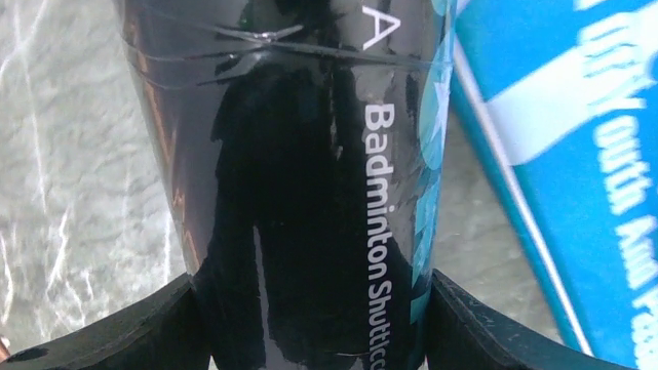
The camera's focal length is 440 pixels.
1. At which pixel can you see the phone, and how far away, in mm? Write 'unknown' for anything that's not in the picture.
unknown
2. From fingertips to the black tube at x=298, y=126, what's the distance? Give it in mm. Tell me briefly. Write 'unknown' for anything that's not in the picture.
The black tube at x=298, y=126 is located 81 mm from the end effector's fingertips.
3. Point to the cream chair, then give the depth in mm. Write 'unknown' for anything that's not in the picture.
unknown
